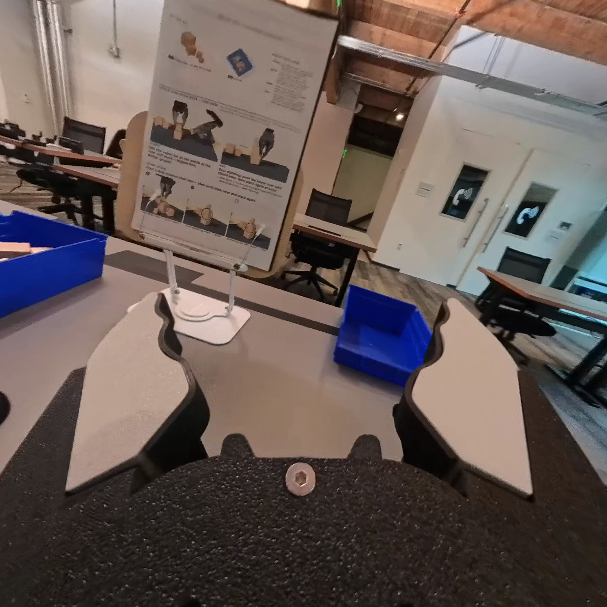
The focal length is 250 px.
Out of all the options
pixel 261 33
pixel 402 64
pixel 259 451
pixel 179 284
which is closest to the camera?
pixel 259 451

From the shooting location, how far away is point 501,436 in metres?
0.061

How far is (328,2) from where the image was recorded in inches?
112.70

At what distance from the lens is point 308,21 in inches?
16.81

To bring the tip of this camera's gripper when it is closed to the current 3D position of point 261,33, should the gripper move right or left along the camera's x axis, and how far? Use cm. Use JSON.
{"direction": "left", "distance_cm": 7.2}

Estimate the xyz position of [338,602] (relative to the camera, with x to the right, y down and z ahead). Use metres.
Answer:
(0.005, 0.043, 0.036)

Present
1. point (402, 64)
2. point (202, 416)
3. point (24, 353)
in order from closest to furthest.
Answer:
point (202, 416), point (24, 353), point (402, 64)

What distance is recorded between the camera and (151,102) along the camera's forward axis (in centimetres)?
44.7

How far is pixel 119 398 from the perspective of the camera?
0.068 m

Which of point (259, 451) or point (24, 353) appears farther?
point (24, 353)

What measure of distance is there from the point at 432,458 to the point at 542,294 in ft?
8.457

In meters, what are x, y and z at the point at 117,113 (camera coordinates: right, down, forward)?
(-3.248, -3.309, 4.438)

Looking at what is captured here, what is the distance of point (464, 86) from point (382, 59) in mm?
1885

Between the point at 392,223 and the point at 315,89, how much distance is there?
4.536 meters

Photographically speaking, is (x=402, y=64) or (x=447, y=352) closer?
(x=447, y=352)

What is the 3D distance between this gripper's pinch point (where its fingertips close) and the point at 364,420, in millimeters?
381

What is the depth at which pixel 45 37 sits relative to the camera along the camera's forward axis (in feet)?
12.966

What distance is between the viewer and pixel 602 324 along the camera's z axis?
1875 millimetres

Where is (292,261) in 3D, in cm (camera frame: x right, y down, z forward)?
(-15.5, -59.1, 362.3)

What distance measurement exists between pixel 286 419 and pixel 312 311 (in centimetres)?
40.7

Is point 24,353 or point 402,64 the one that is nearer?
point 24,353

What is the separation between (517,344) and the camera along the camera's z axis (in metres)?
3.025

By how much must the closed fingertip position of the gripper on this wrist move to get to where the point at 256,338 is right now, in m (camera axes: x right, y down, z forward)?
(-0.106, 0.087, 0.429)

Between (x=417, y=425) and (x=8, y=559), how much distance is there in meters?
0.083

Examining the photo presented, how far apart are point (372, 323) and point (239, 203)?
20.75 inches

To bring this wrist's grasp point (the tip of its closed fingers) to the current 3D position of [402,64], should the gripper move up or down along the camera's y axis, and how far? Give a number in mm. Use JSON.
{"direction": "up", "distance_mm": 4303}

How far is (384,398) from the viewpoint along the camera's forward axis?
50.7 cm
